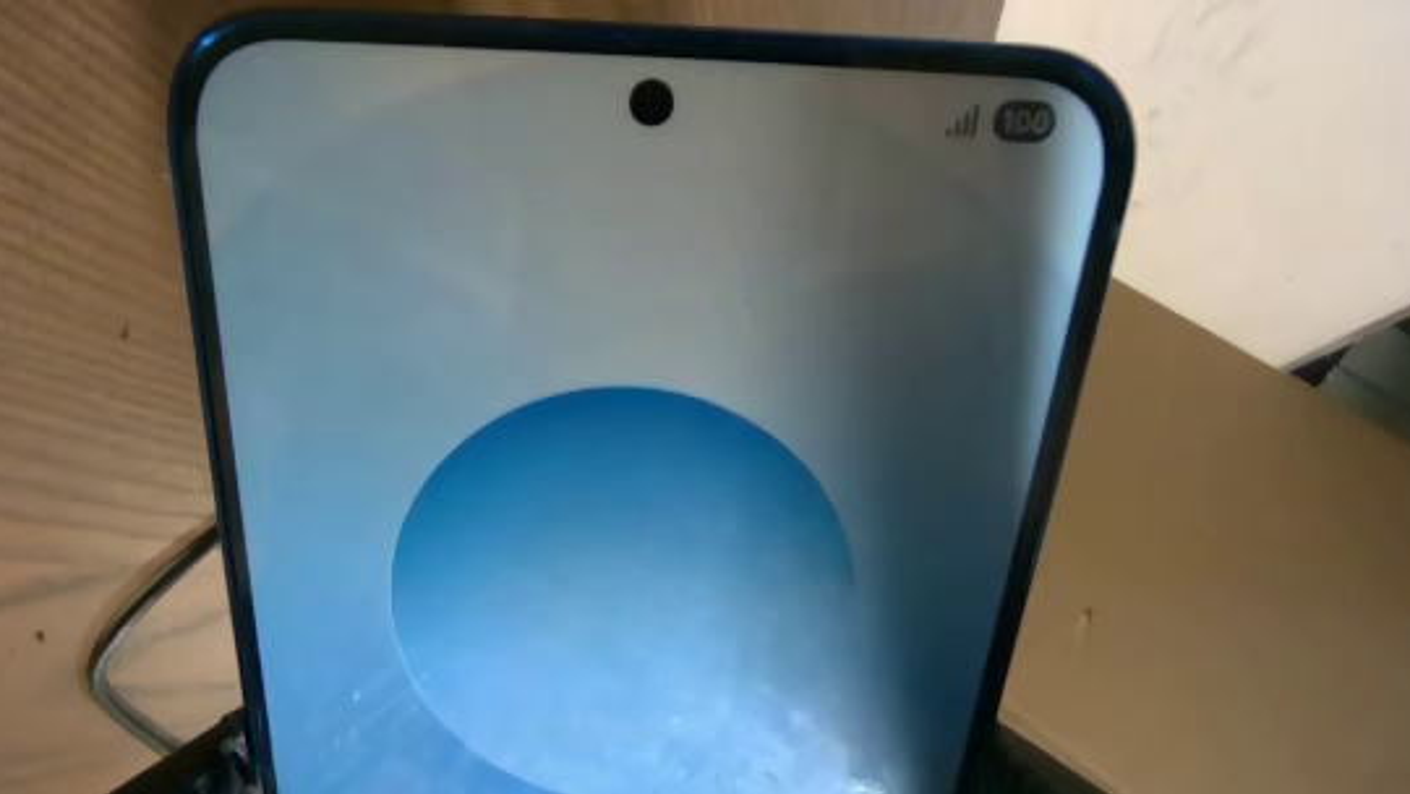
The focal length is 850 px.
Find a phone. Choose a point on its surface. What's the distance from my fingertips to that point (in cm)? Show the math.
Where the fingertips would meet: pixel (609, 771), depth ≈ 9.5 cm
Phone: pixel (648, 285), depth ≈ 7.1 cm
Ahead = object depth - fingertip depth = 7.1 - 9.5 = -2.4 cm
Right of the fingertips ≈ 0.4 cm
Down from the fingertips ≈ -4.9 cm
Distance = sqrt(ahead^2 + right^2 + down^2) = sqrt((-2.4)^2 + 0.4^2 + (-4.9)^2) = 5.5 cm
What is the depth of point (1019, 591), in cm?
7.8
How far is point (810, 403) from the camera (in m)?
0.073
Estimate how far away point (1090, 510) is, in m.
0.828
